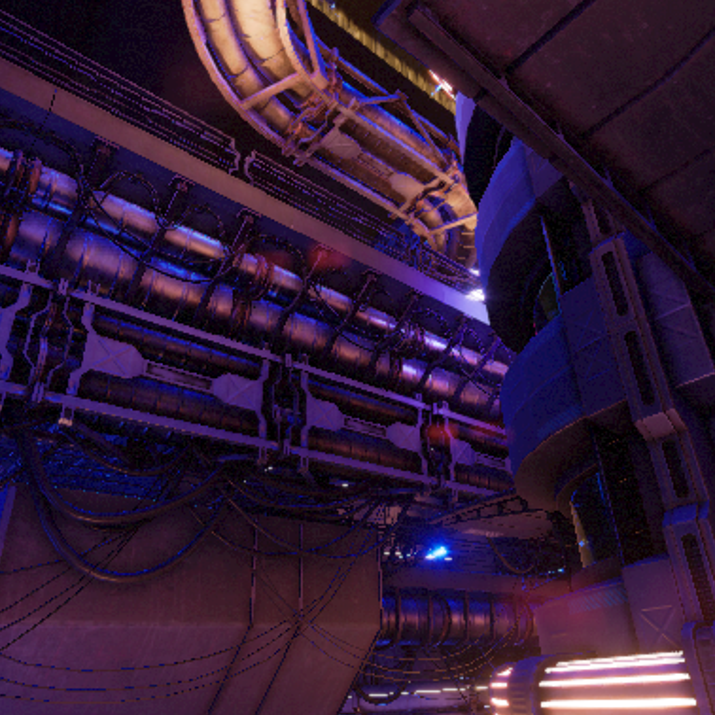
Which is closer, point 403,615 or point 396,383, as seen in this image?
point 396,383

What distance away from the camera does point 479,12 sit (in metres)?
3.35

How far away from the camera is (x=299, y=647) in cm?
1620

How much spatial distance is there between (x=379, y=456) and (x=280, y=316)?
4499 millimetres

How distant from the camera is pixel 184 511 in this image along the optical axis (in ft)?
49.8

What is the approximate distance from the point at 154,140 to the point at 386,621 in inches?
635

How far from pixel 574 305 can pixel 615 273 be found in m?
0.57

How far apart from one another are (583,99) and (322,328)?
41.0 feet

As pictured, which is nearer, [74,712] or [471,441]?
[74,712]

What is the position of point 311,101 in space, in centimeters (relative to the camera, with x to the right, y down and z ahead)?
(-128, -732, 1739)

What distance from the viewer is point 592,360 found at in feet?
20.5

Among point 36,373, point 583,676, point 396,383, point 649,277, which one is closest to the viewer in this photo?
point 583,676

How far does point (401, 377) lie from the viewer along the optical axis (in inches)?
691

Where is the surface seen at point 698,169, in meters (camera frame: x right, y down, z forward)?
(2.61, -1.43, 4.46)

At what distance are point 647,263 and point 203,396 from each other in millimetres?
9816

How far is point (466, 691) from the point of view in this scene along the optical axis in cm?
3040

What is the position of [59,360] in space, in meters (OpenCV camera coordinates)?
(-5.52, 0.05, 11.67)

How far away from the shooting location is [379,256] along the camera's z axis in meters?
15.4

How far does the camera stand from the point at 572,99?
3.91 metres

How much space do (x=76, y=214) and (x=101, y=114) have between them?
1.91 metres

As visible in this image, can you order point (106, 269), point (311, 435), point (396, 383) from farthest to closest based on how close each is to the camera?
point (396, 383), point (311, 435), point (106, 269)

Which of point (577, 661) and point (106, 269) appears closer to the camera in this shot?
point (577, 661)

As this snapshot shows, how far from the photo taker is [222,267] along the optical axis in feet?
44.1
